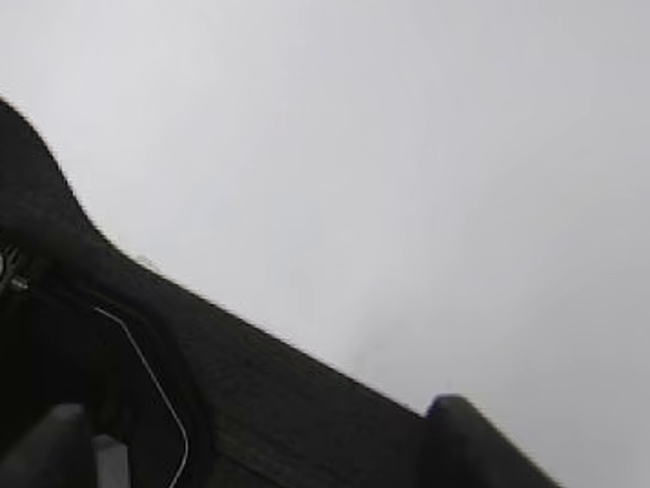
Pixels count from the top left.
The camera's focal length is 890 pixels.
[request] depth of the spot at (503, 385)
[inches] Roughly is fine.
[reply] 11 in
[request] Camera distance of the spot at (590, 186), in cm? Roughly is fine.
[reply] 27 cm
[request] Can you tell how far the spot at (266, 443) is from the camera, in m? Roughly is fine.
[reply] 0.95 m
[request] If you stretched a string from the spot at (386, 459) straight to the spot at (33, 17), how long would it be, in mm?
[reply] 771 mm
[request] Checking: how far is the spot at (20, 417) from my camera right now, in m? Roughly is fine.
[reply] 0.71 m
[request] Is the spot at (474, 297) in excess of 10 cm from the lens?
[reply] yes
